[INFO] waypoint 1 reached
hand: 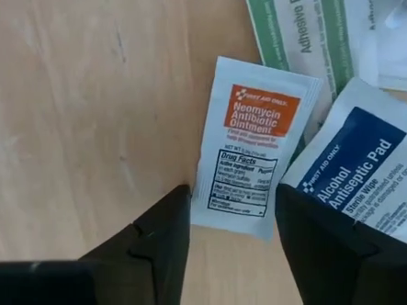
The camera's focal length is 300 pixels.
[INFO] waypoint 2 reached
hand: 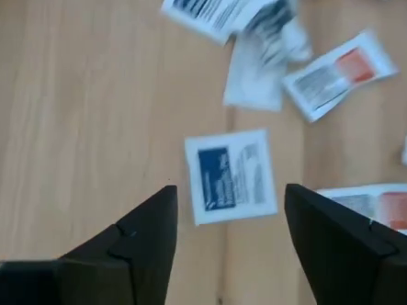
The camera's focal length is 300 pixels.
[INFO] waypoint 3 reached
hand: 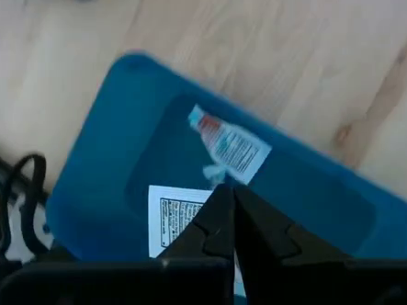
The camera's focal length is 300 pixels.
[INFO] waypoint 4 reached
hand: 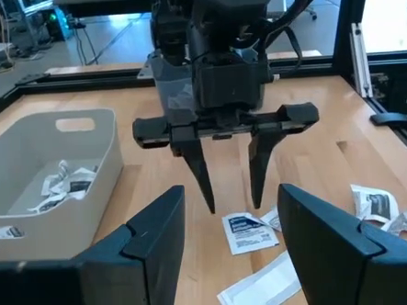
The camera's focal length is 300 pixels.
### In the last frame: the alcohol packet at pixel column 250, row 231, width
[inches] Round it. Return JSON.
{"estimate_in": 2}

